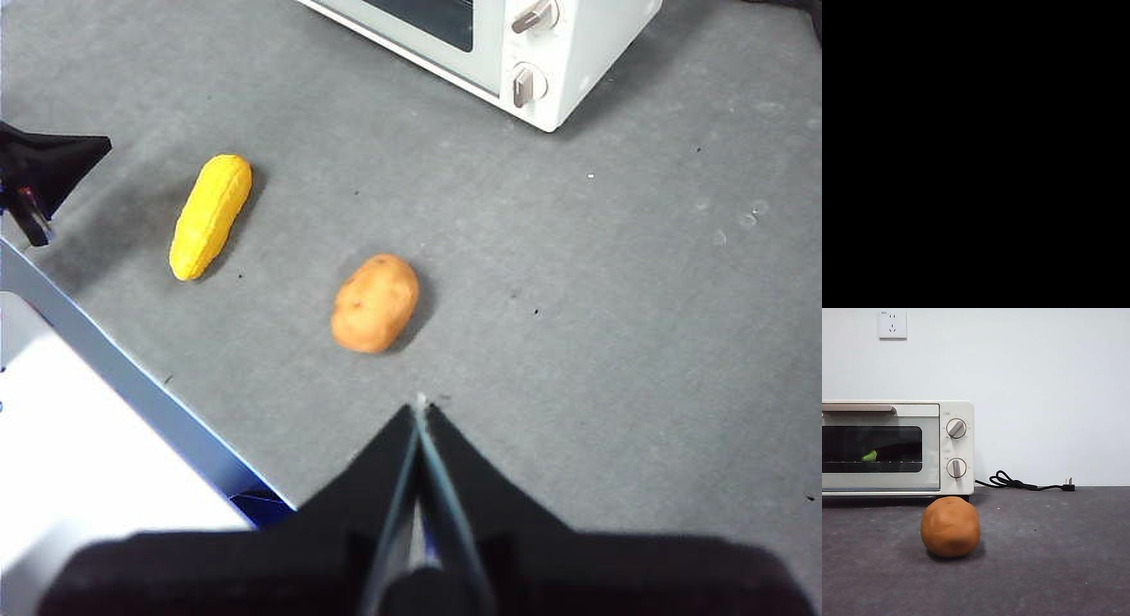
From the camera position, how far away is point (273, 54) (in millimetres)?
655

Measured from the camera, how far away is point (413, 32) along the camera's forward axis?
1.870 feet

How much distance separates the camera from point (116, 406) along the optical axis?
49.7 cm

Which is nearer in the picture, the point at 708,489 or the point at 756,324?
the point at 708,489

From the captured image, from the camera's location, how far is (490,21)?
49.4 centimetres

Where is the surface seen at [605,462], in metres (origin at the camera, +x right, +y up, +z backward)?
(0.143, -0.121, -0.450)

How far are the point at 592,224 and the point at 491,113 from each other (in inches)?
6.34

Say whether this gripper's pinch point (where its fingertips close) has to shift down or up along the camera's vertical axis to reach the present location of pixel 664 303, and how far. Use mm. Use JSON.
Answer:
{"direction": "up", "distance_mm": 28}

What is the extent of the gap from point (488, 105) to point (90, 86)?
44.7cm

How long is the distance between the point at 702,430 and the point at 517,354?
154 mm

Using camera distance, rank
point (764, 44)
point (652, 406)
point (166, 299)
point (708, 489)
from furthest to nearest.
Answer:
1. point (764, 44)
2. point (166, 299)
3. point (652, 406)
4. point (708, 489)

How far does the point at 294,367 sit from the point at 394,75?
1.120ft

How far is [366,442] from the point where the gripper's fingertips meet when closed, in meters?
0.351

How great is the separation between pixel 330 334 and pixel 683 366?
11.75 inches

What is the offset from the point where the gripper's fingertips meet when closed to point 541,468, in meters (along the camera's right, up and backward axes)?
(0.094, -0.100, -0.319)

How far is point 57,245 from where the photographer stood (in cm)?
56.9

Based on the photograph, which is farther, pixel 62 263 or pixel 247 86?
pixel 247 86

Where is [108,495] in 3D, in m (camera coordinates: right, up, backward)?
(-0.250, -0.151, -0.465)

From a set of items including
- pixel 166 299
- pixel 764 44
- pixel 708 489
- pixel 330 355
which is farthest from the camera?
pixel 764 44

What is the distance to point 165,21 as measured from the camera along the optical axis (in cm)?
69.0

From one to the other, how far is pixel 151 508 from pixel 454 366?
26.5cm

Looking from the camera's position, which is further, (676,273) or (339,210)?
(339,210)

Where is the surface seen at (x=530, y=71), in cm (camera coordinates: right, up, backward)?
(9.5, 20.4, -50.2)

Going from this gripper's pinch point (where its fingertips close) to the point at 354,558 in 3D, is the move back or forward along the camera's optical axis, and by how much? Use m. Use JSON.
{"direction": "back", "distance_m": 0.074}

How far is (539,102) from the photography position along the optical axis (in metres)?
0.528

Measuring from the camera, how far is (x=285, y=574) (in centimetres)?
5.2

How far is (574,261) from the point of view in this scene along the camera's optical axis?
20.63 inches
